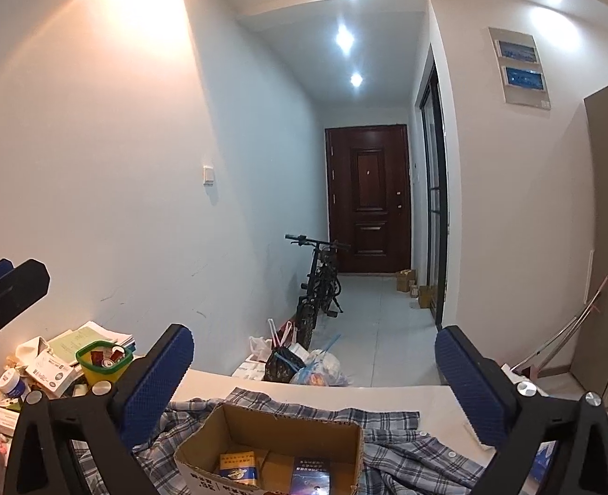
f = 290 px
Operator: Can you tell how much farther the camera is from the surface at (279, 160) than from the surface at (403, 371)?
(A) 0.34m
(B) 0.61m
Robot: B
Operator: Is the gap between the camera and the surface at (504, 225) smaller than 2m?
(A) Yes
(B) No
Robot: A
Operator: Depth to the surface at (292, 370), please.
(A) 2.45m
(B) 6.89m
(C) 1.46m
(D) 4.10m
Robot: C
Operator: How far into the scene is the surface at (423, 211), counting from the camera?
(A) 1.01m
(B) 3.09m
(C) 5.42m
(D) 1.77m
Robot: B
Operator: Check which of the surface at (153, 88) and the surface at (252, 354) is farther from the camera.
(A) the surface at (153, 88)
(B) the surface at (252, 354)
Robot: B
